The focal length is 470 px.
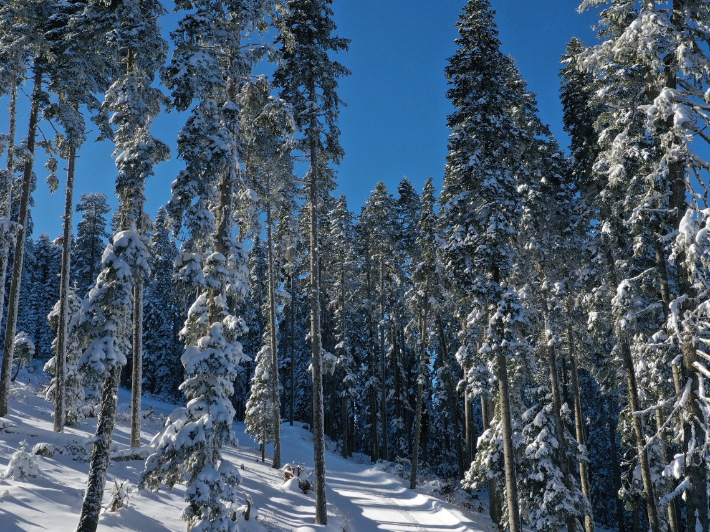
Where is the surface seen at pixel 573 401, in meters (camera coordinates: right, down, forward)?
(10.56, 6.52, 23.00)

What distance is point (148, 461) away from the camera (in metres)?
10.8

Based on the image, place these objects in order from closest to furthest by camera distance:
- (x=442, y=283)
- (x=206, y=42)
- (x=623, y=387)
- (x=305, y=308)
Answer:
1. (x=206, y=42)
2. (x=623, y=387)
3. (x=442, y=283)
4. (x=305, y=308)

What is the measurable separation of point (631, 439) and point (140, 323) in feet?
70.6

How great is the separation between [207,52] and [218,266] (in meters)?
5.48

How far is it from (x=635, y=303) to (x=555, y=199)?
8.58m

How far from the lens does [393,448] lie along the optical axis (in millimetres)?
43937

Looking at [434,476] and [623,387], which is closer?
[623,387]

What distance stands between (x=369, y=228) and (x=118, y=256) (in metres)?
25.0

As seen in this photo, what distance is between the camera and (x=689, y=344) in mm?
9618

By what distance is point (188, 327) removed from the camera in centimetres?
1179

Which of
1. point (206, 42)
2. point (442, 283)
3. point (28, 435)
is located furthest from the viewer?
point (442, 283)

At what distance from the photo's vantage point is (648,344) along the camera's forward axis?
1022 cm

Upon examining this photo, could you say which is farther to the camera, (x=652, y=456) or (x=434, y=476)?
(x=434, y=476)

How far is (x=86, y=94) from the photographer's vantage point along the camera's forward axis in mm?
15874

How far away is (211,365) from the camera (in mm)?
10961

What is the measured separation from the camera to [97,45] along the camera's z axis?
1334cm

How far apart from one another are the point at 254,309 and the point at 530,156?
36348 millimetres

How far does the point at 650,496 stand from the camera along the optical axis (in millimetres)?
17261

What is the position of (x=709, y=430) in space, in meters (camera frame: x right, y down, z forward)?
(6.66, 3.09, 8.96)

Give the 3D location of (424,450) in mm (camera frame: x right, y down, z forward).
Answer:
(6157, 16229, 42103)

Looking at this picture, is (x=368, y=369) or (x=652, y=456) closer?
(x=652, y=456)

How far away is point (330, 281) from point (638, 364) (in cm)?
3029
